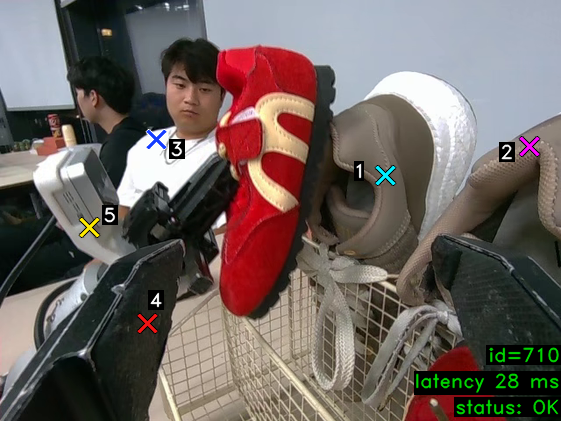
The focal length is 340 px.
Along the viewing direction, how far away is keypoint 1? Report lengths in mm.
182
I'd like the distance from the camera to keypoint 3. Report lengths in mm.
987
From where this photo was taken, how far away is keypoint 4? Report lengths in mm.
74
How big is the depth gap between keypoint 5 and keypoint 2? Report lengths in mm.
76
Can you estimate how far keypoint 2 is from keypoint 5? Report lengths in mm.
212
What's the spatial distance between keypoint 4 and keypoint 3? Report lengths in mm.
997
